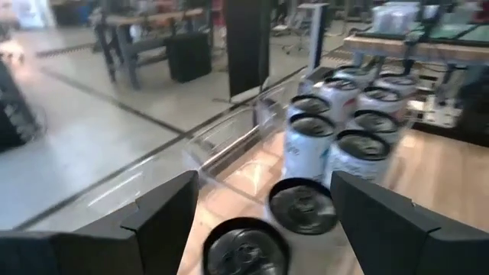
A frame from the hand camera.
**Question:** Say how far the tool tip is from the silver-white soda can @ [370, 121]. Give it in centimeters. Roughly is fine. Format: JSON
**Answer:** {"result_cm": 21}

